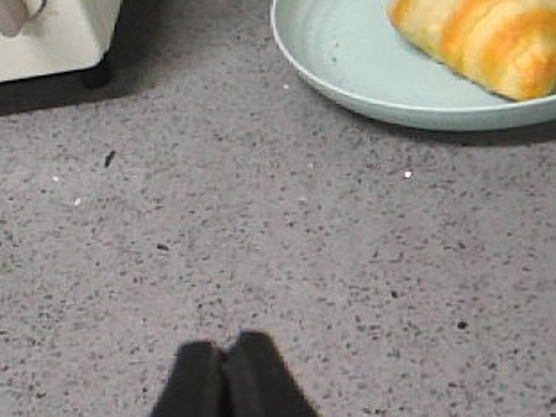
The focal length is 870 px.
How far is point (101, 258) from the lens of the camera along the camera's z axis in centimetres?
36.7

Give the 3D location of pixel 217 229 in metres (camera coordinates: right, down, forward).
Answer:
(-0.026, 0.009, 0.367)

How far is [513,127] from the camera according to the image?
1.235 feet

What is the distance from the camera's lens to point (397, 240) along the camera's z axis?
34.3cm

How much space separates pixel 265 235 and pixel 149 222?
54mm

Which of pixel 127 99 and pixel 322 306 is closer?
pixel 322 306

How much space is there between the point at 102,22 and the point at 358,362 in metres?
0.228

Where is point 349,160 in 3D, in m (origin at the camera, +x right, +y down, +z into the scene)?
(0.031, -0.021, 0.383)

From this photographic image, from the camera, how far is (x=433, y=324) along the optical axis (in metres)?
0.311

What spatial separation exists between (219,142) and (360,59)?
0.267ft

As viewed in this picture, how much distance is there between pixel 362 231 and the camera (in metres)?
0.350

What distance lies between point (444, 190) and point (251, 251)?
0.082 m

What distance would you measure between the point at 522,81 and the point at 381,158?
0.215ft

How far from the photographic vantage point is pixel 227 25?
48.8 centimetres

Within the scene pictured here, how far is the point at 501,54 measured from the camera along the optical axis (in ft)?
1.224

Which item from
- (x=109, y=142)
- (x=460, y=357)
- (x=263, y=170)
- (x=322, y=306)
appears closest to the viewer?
(x=460, y=357)

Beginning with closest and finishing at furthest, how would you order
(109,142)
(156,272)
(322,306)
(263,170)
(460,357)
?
(460,357) → (322,306) → (156,272) → (263,170) → (109,142)

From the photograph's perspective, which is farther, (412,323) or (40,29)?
(40,29)

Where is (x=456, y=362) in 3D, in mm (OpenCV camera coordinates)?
(59, 51, 298)

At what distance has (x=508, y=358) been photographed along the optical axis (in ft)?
0.968

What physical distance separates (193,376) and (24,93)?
40.6 cm

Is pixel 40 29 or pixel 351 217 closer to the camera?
pixel 351 217

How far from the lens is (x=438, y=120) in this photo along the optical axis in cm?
36.2
